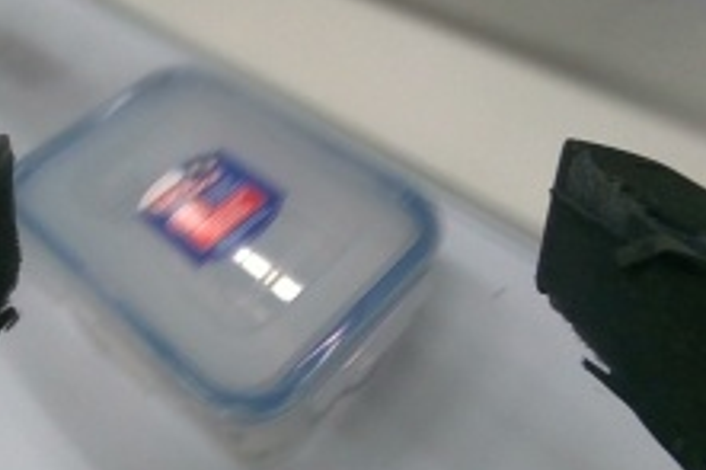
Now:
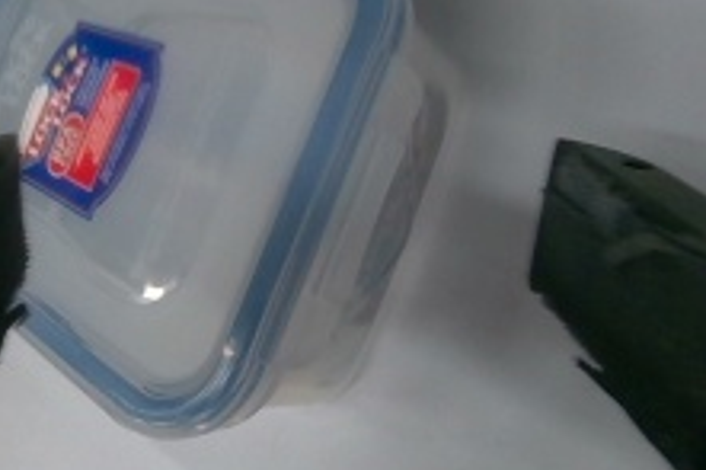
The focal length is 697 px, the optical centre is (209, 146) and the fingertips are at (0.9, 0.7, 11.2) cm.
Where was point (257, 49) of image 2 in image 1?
[348, 231]
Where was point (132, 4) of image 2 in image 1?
[264, 160]
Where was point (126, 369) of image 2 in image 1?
[197, 368]
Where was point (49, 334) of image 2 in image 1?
[141, 328]
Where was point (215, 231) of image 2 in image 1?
[295, 313]
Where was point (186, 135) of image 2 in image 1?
[288, 254]
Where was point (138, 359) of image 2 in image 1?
[213, 364]
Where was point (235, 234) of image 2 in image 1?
[309, 320]
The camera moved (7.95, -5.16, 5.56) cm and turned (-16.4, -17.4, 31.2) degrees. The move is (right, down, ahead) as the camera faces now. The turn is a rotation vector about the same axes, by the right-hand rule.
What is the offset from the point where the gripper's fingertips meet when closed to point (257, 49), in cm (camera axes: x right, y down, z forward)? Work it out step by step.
Same point in image 1: (348, 231)
Lens distortion: small
Corrected for the turn = (348, 231) rotated by (16.4, 17.4, -31.2) degrees = (558, -124)
Shift in x = 558 - 257 = 301 px
Pixels from centre = 558 - 209 = 349 px
Depth = (focal length * move right - pixels from centre * move ahead) / shift = (697 * 7.95 - 349 * 5.56) / 301 = (5541.15 - 1940.44) / 301 = 3600.71 / 301 = 12.0 cm
Right of the camera = (x - centre x) * depth / focal length = (257 - 209) * 12.0 / 697 = 0.8 cm
Down from the camera = (y - centre y) * depth / focal length = (49 - 146) * 12.0 / 697 = -1.7 cm
Offset = (right, down, depth) - fingertips = (0.8, -1.7, 12.0) - (0.9, 0.7, 11.2) = (-0.1, -2.4, 0.8) cm
Would closing now pinch that exact spot? no
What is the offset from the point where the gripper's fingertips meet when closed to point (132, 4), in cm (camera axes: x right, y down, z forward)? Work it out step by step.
Same point in image 1: (264, 160)
Lens distortion: small
Corrected for the turn = (264, 160) rotated by (16.4, 17.4, -31.2) degrees = (428, -138)
Shift in x = 428 - 132 = 296 px
Pixels from centre = 428 - 209 = 219 px
Depth = (focal length * move right - pixels from centre * move ahead) / shift = (697 * 7.95 - 219 * 5.56) / 296 = (5541.15 - 1217.64) / 296 = 4323.51 / 296 = 14.6 cm
Right of the camera = (x - centre x) * depth / focal length = (132 - 209) * 14.6 / 697 = -1.6 cm
Down from the camera = (y - centre y) * depth / focal length = (4 - 146) * 14.6 / 697 = -3.0 cm
Offset = (right, down, depth) - fingertips = (-1.6, -3.0, 14.6) - (0.9, 0.7, 11.2) = (-2.5, -3.7, 3.4) cm
Would closing now pinch that exact spot? no
